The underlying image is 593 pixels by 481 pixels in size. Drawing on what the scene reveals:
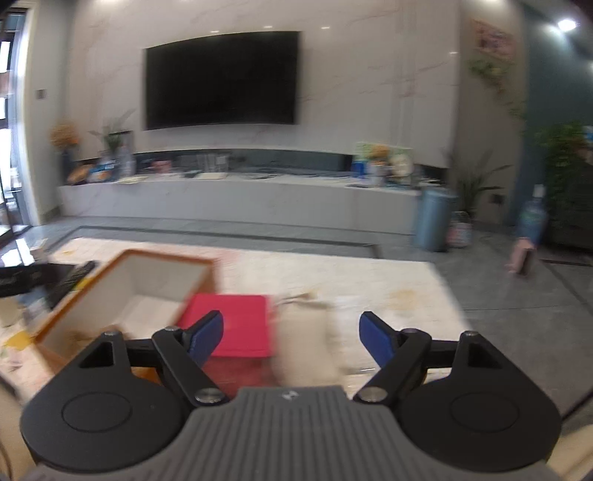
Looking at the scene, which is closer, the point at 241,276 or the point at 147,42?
the point at 241,276

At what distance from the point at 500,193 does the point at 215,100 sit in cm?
229.5

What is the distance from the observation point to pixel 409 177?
173.7 cm

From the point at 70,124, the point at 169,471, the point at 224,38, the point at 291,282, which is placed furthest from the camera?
the point at 70,124

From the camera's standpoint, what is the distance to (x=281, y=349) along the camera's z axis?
364mm

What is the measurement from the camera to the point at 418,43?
4.417 feet

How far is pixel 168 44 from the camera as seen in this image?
4.540ft

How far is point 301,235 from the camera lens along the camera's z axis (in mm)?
1688

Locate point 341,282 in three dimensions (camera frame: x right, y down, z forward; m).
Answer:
(0.105, 0.072, 0.601)

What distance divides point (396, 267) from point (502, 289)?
1.08m

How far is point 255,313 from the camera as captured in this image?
34.0 centimetres

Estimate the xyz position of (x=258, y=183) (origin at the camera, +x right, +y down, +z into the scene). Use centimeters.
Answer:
(-21.9, -41.3, 170.4)

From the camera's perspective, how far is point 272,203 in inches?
69.13

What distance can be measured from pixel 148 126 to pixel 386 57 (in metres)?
1.74

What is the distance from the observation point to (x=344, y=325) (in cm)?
39.4

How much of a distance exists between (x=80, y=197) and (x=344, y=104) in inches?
87.85

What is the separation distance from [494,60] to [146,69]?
2.59 metres

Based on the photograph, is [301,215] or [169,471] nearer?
[169,471]

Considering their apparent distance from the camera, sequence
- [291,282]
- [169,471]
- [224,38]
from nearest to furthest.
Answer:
[169,471], [291,282], [224,38]

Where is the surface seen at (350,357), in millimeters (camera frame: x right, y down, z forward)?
(82, 157, 373)

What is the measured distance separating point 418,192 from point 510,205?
3.401 ft

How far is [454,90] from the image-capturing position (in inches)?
57.92

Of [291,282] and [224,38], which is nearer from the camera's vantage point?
[291,282]
